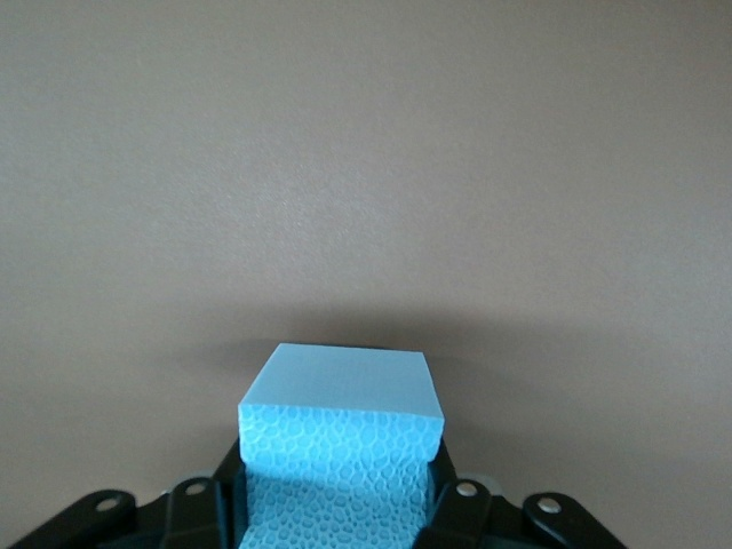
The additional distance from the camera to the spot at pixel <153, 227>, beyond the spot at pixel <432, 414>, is 67 millimeters.
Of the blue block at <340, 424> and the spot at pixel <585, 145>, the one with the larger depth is the spot at pixel <585, 145>.
